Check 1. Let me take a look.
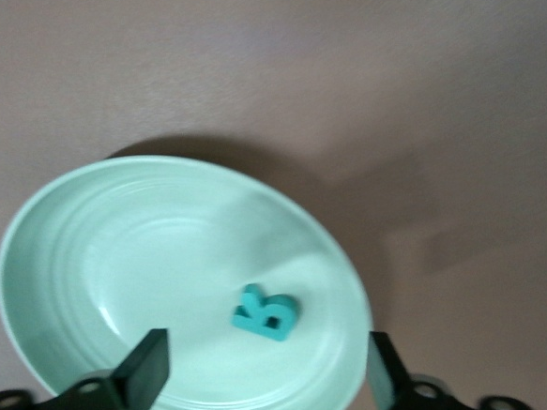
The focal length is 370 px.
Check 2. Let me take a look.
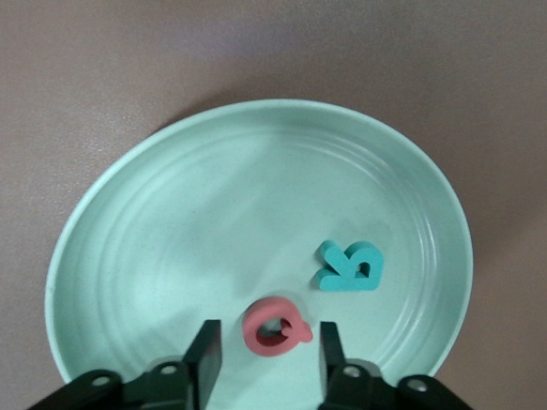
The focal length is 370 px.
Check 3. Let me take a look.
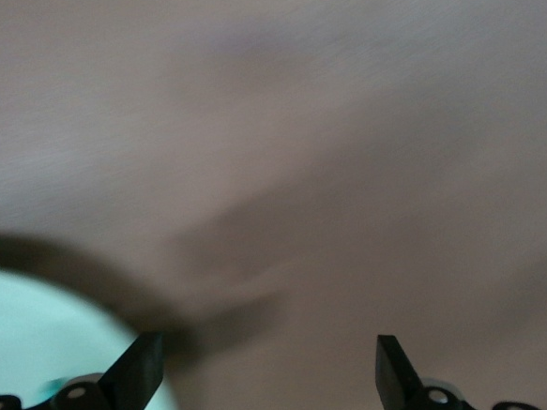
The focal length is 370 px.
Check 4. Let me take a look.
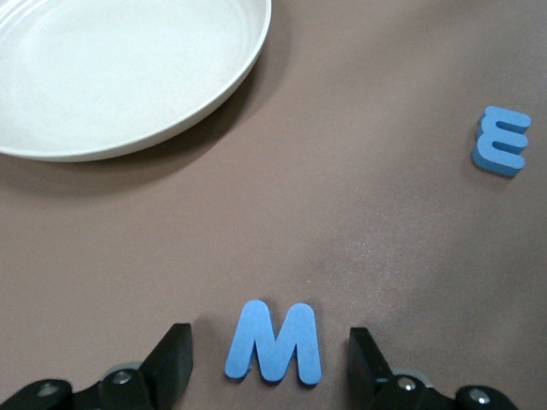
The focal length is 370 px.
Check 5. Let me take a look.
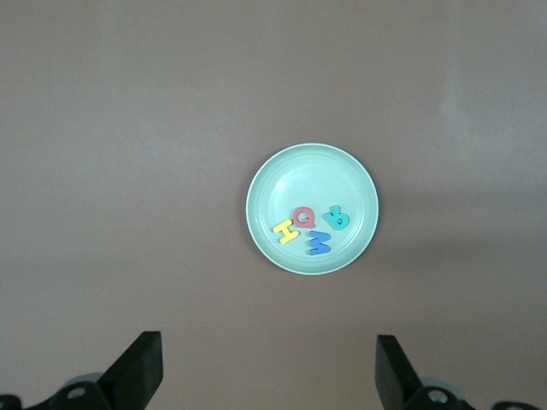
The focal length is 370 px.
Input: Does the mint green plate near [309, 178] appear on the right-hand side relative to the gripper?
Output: Yep
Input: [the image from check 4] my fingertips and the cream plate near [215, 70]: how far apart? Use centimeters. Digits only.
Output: 16
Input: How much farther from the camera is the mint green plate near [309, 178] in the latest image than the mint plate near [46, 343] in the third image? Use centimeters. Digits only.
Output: 37
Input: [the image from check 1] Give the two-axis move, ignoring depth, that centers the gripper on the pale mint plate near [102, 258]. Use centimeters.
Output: left 10 and up 3
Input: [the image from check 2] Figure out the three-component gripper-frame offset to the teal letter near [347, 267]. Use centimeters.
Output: right 4, up 3 and forward 3
